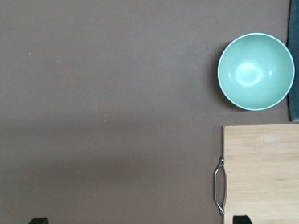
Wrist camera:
Q: Roughly how far is the surface at x=137, y=198 from the mint-green bowl at x=256, y=71 in the actual scene?
A: 33.2 cm
Q: Can you measure the surface at x=119, y=192 to the wooden cutting board at x=281, y=183?
A: 31.1 cm
Q: does the mint-green bowl at x=256, y=71 sit further than 100 cm away from the lens
Write 1 for yes and 0 for no.
A: 0
Q: Compute the depth of the wooden cutting board at x=281, y=183 in camera coordinates.
A: 58.3 cm
Q: Distance of the surface at x=45, y=35 from the lens?
A: 58.6 cm
Q: Estimate depth: the surface at x=71, y=81.
A: 59.2 cm
